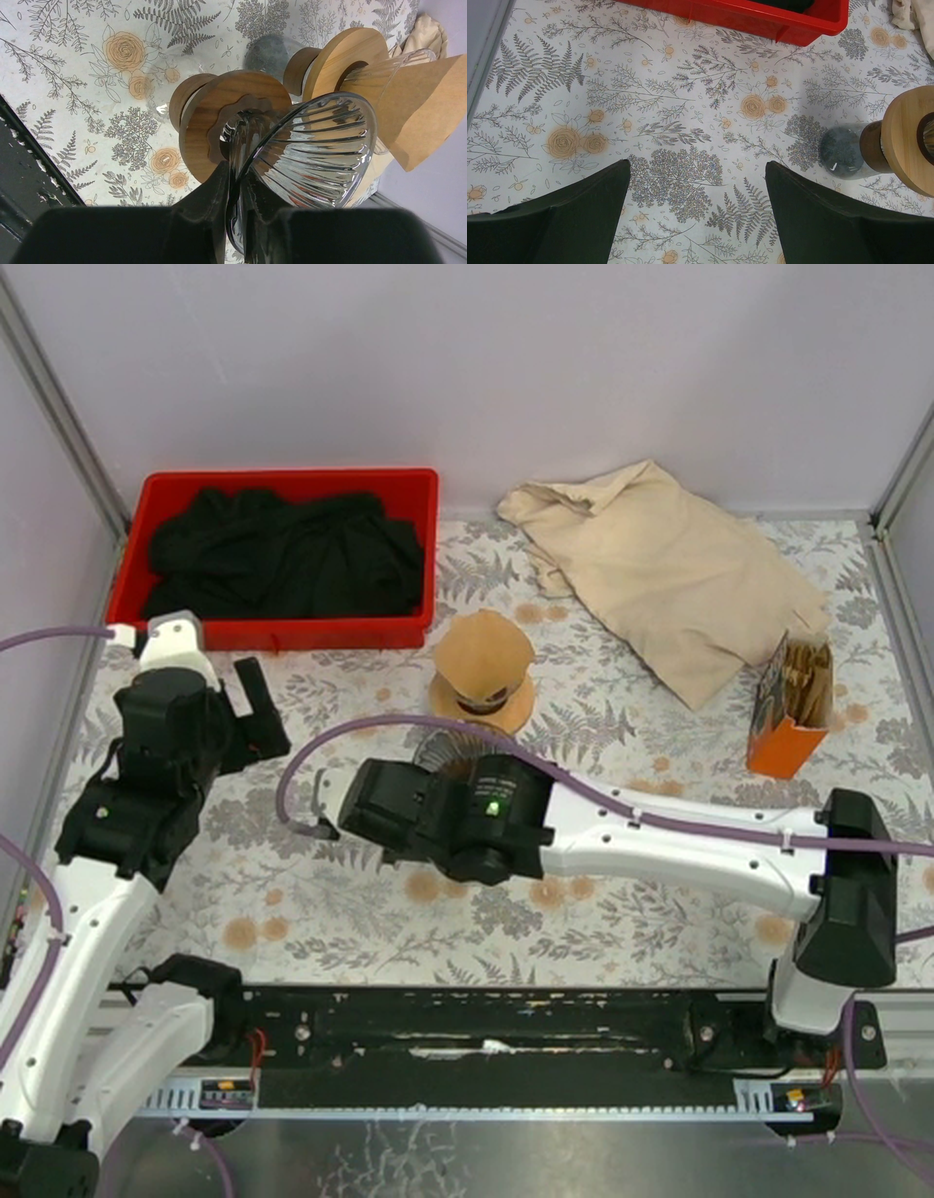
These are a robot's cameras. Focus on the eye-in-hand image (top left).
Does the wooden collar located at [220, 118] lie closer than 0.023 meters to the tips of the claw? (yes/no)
no
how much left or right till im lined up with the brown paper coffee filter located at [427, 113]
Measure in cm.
13.1 right
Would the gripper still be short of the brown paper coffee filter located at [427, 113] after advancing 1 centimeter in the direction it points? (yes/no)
yes
